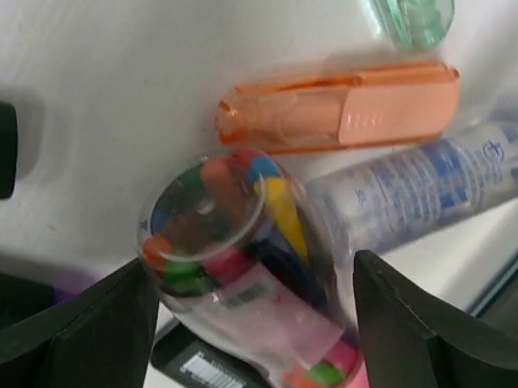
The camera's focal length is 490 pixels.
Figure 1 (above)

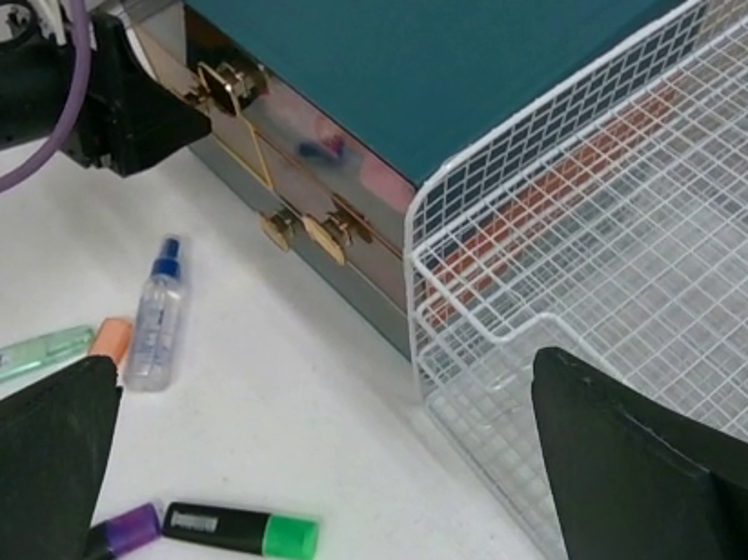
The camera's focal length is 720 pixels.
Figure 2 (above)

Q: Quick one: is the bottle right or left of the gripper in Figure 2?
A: left
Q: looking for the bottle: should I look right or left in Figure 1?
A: right
